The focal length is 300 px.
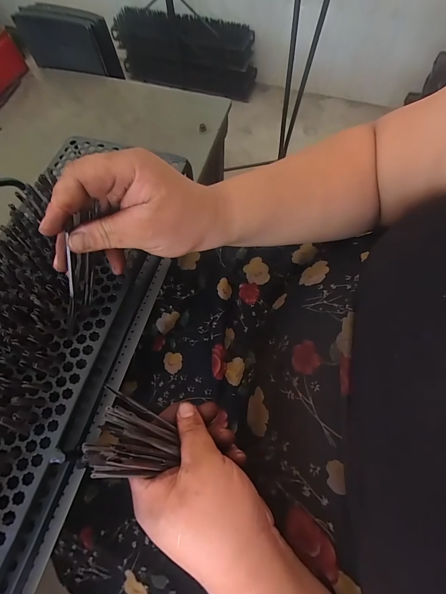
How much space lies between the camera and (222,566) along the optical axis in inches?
6.68

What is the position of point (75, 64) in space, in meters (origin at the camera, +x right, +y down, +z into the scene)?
(-0.261, -0.411, 0.522)

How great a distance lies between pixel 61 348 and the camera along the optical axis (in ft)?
0.79

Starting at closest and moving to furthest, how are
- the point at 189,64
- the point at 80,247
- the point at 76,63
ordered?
the point at 80,247 → the point at 76,63 → the point at 189,64

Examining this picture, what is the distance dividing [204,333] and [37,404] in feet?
0.63

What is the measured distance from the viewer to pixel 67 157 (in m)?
0.33

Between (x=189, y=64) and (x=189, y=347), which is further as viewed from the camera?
(x=189, y=64)

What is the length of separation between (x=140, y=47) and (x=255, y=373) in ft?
4.77

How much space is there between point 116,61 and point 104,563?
71.3 centimetres

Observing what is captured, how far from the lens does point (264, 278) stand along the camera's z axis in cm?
38.9

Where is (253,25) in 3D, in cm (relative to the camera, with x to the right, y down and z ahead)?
(15.2, -133.8, 146.7)

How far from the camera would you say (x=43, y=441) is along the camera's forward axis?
21.7cm

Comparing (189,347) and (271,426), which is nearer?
(271,426)

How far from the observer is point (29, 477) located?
20.7 centimetres

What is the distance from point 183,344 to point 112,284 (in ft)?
0.45

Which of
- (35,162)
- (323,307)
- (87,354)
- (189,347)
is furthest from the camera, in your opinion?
(35,162)

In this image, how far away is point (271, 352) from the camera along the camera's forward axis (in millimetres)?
300

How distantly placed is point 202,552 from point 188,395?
181mm

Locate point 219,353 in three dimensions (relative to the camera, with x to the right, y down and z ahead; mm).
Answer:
(-4, 66, 342)

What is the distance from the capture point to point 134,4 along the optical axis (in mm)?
1121

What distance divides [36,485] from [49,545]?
0.288ft

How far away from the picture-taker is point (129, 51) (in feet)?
4.03

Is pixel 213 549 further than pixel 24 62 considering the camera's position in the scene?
No
